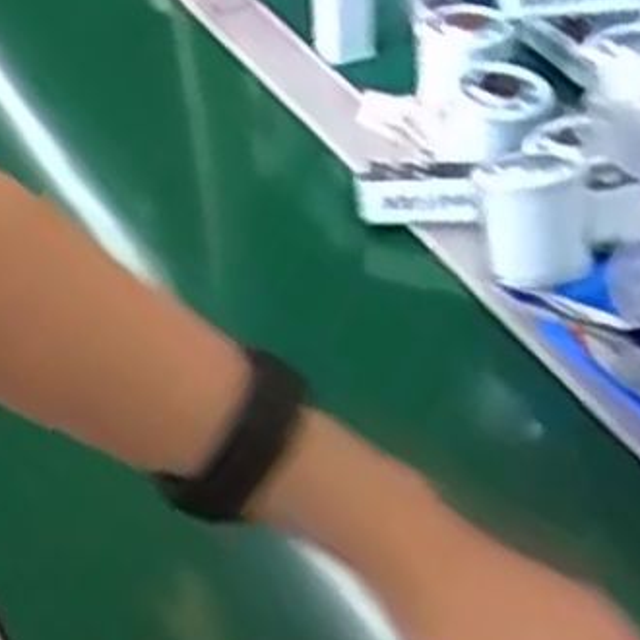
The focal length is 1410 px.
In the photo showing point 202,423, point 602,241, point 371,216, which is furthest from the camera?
point 371,216

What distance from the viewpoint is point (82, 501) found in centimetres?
107.8

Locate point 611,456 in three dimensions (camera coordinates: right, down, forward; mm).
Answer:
(144, 68, 694)

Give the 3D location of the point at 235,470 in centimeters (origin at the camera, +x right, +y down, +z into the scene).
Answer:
(-2.9, 5.1, 48.1)

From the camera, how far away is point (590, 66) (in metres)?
0.865

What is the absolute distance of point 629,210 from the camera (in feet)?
2.242

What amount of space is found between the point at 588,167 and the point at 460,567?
300 mm

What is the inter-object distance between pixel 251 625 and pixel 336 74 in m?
0.416

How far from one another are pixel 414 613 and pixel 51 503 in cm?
64.0

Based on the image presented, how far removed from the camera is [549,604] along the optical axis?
0.485 m

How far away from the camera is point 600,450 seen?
700 mm

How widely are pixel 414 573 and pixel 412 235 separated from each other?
0.344 metres

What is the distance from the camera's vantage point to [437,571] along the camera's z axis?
47.7 cm

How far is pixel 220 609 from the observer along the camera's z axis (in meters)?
1.060

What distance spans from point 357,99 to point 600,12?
0.518 ft

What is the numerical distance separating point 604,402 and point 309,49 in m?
0.371

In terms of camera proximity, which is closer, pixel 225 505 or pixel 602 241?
pixel 225 505

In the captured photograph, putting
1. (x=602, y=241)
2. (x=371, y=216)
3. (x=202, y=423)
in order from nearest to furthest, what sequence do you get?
1. (x=202, y=423)
2. (x=602, y=241)
3. (x=371, y=216)

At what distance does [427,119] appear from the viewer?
84.5cm

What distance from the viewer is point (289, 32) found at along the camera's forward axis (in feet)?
3.162

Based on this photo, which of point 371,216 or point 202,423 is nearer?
point 202,423

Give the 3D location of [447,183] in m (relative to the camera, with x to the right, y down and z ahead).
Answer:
(0.068, -0.072, 0.753)
